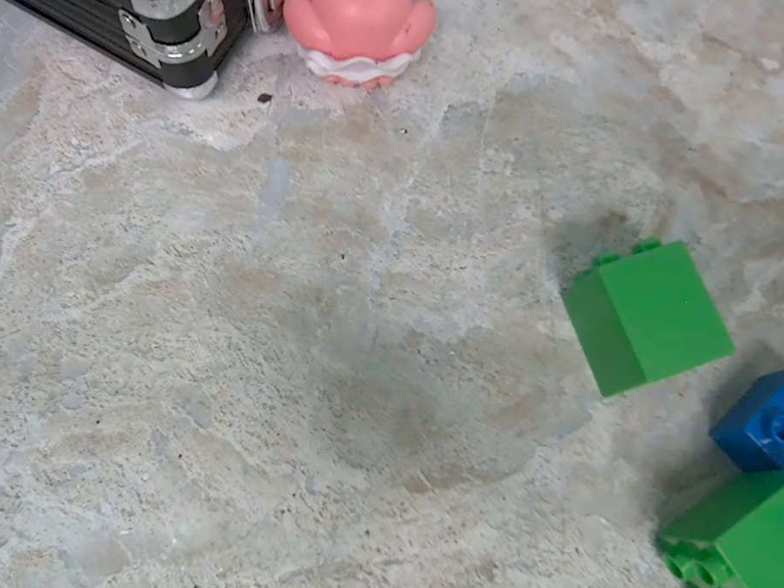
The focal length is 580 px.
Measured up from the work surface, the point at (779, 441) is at 21 millimetres.
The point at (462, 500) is 0 millimetres above the work surface.
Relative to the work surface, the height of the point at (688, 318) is 30 millimetres.
